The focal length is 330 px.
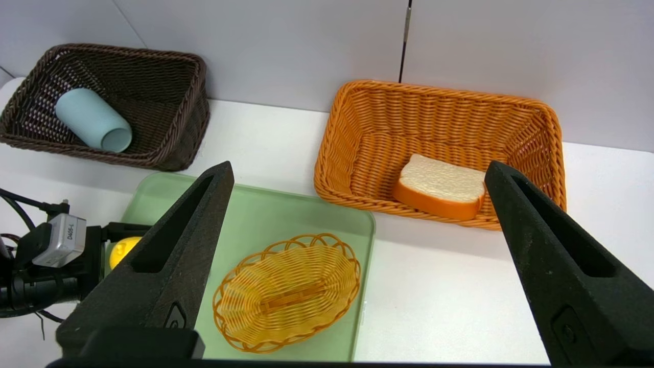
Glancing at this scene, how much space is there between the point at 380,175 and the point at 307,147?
0.432ft

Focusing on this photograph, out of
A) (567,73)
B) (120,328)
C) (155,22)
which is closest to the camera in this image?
(120,328)

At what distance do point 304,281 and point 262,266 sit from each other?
57mm

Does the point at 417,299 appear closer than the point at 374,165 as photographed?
Yes

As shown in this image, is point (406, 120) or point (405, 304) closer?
point (405, 304)

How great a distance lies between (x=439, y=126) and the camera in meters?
0.502

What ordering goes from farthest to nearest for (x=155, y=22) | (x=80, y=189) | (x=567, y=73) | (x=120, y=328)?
(x=80, y=189), (x=155, y=22), (x=567, y=73), (x=120, y=328)

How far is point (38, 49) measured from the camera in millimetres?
598

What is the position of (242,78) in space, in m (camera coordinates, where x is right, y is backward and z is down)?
(-0.144, -0.546, -0.178)

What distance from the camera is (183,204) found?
93 mm

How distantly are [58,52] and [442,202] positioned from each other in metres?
0.660

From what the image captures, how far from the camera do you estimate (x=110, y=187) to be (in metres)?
0.549

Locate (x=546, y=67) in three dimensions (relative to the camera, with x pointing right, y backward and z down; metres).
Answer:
(0.266, -0.404, -0.146)

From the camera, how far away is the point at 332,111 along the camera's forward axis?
0.471m

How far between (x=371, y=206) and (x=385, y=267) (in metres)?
0.103

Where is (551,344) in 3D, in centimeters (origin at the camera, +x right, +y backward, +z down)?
(5.4, -7.9, 3.8)

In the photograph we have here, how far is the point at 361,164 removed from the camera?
1.682 ft

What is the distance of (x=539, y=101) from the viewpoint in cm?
44.6

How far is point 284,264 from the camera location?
429 mm

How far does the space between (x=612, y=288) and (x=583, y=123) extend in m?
0.519

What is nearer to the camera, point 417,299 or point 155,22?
point 417,299

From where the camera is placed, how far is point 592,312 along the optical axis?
66 millimetres

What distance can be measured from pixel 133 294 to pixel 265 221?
429mm
